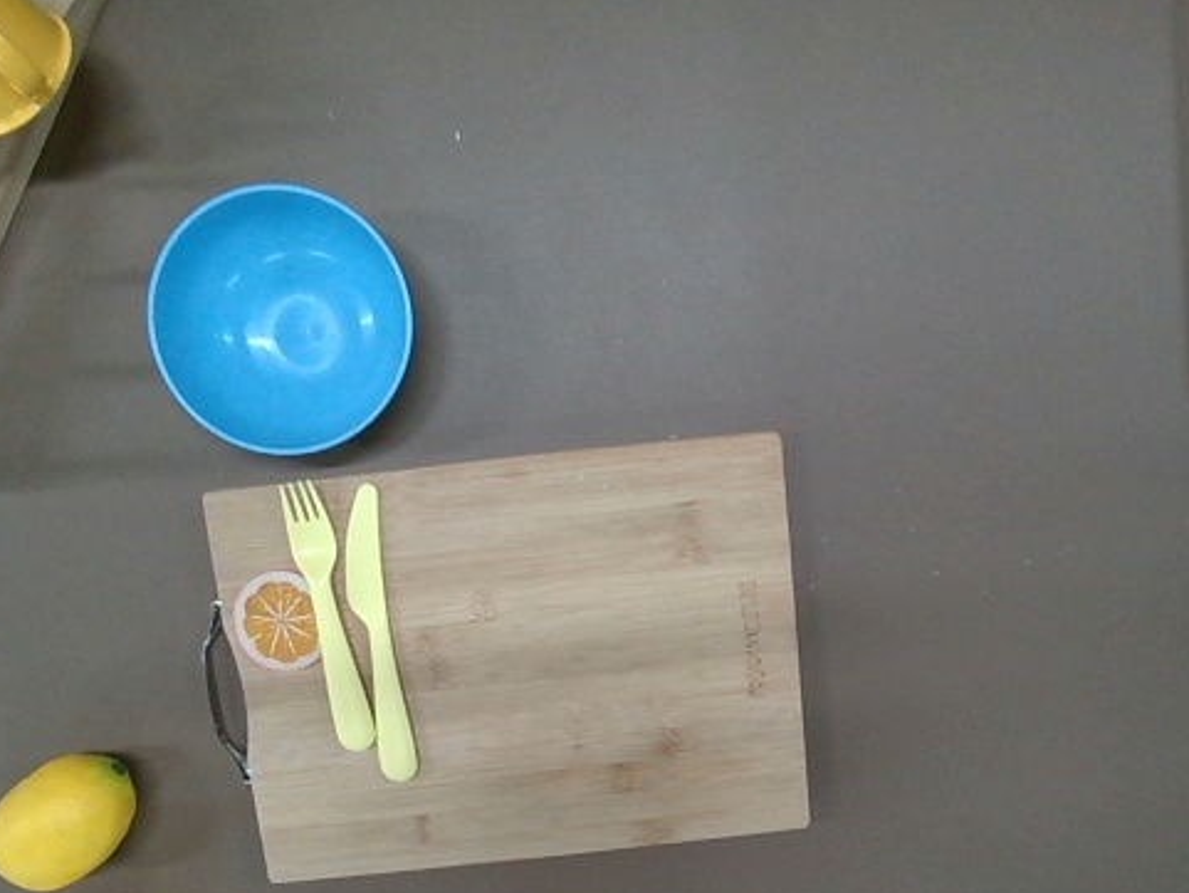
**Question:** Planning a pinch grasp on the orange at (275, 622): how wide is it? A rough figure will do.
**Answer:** Approximately 5 centimeters

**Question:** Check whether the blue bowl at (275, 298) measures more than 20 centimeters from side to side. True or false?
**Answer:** False

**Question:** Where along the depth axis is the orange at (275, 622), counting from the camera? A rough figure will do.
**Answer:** Approximately 55 centimeters

